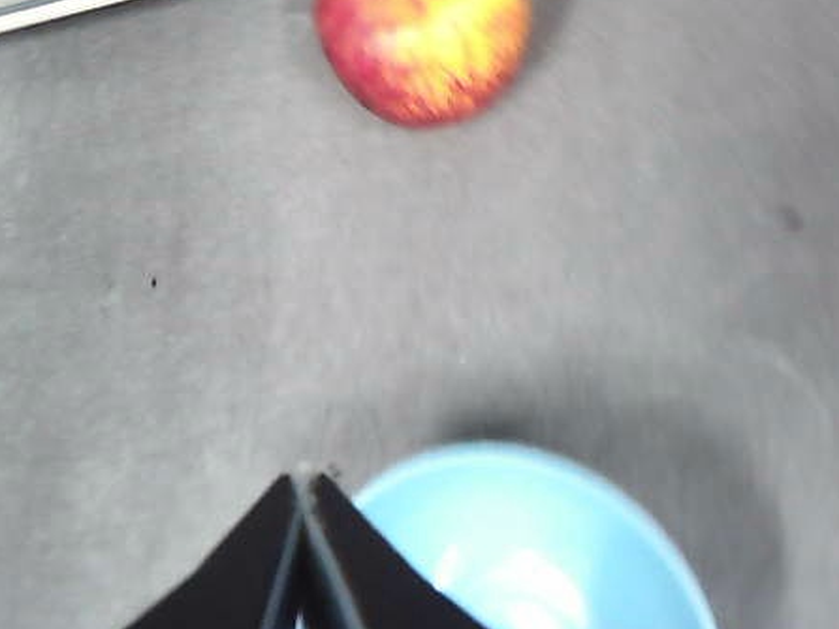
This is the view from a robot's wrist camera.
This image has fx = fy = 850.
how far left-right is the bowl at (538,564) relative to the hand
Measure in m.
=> Right 0.076 m
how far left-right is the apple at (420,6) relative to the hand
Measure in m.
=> Right 0.039 m
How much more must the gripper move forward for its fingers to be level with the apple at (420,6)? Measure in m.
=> About 0.189 m
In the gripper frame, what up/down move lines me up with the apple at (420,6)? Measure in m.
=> Up 0.071 m
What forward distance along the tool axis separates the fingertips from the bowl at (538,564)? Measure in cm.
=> About 11.5 cm
